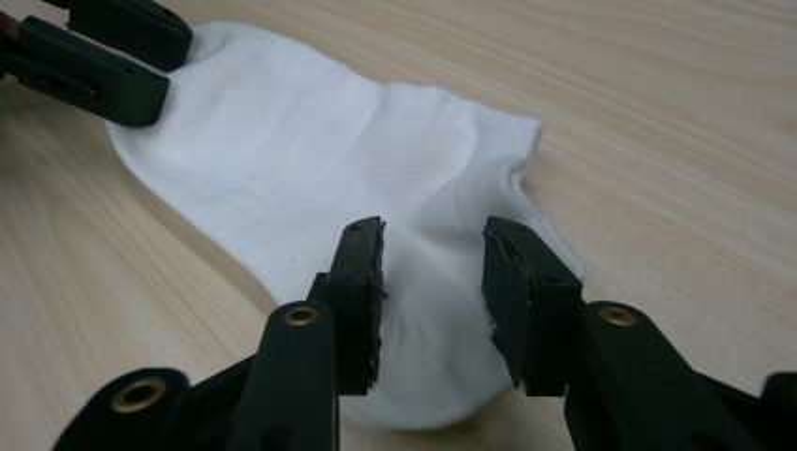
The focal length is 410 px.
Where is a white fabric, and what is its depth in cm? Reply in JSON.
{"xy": [292, 147], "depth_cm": 13.4}
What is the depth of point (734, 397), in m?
0.057
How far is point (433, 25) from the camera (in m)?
0.176
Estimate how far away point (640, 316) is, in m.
0.067
